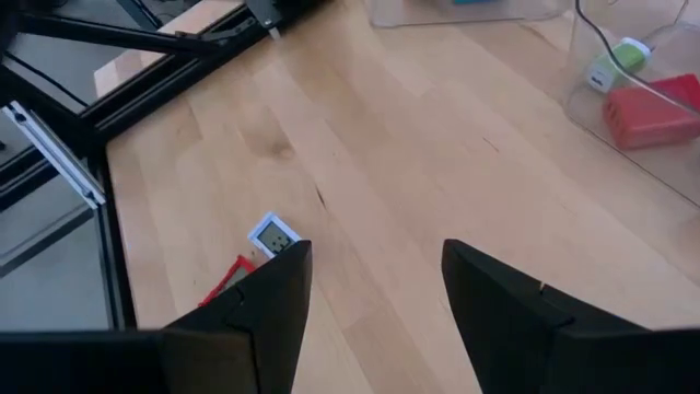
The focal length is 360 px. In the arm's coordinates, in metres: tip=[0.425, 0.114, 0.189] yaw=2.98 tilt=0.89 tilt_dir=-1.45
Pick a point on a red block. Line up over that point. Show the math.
Red block: at (648, 122)
Going straight down, the gripper lands at: (444, 331)
Gap right in the image ≈ 0.177 m
Gap up in the image ≈ 0.146 m
Image right, in the arm's axes = (cos(yaw), sin(yaw)) = (cos(2.98), sin(2.98)) = (-0.987, 0.161)
Image up, in the arm's axes = (-sin(yaw), cos(yaw)) = (-0.161, -0.987)
Move = gap right * image right + gap up * image up = 0.177 * (-0.987, 0.161) + 0.146 * (-0.161, -0.987) = (-0.198, -0.116) m
Goal = tip + move = (0.425, 0.114) + (-0.198, -0.116) = (0.227, -0.002) m
Length of the move = sqrt((-0.198)^2 + (-0.116)^2) = 0.229 m
Lined up already (within 0.02 m)? 0.229 >= 0.02, so no
